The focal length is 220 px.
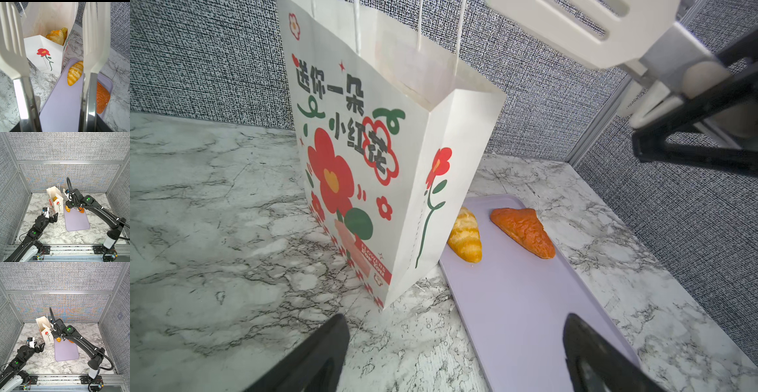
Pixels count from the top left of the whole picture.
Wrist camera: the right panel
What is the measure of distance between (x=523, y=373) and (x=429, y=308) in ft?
0.500

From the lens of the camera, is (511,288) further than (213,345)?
Yes

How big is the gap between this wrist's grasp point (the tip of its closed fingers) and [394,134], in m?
0.115

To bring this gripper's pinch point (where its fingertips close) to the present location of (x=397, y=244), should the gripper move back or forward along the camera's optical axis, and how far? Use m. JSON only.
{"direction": "forward", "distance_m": 0.109}

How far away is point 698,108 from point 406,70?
0.262 meters

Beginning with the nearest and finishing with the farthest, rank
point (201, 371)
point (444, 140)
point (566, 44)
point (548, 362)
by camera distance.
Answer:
point (566, 44)
point (444, 140)
point (201, 371)
point (548, 362)

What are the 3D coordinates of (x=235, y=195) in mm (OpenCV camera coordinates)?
(-338, -8, 337)

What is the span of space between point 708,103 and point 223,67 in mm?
650

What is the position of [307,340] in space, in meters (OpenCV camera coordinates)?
(-0.050, 0.045, 0.075)

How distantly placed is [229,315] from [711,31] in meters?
1.085

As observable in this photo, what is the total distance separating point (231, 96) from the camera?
17.00 inches

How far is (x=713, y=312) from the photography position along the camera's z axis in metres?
0.547

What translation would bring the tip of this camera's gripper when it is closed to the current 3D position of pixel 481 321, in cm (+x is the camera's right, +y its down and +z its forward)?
(4.2, 11.7, 23.4)

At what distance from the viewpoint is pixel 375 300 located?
29.9 cm

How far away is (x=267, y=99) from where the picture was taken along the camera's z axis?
452 mm

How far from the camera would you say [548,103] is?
68.9 centimetres

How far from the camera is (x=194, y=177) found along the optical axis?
0.337 metres

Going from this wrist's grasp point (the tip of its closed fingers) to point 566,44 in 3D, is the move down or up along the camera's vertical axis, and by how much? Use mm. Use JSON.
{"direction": "up", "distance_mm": 127}

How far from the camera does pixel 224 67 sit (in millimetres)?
403

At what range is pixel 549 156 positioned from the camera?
33.33 inches

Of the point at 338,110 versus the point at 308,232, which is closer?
the point at 338,110

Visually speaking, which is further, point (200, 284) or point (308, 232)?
point (308, 232)

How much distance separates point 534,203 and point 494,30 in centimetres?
40.3

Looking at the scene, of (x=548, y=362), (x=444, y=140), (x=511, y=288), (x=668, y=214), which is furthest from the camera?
(x=668, y=214)

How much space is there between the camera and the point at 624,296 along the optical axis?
18.02 inches

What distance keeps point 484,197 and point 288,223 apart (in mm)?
374

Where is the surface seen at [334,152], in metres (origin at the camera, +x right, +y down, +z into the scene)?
(-0.123, -0.046, 0.224)
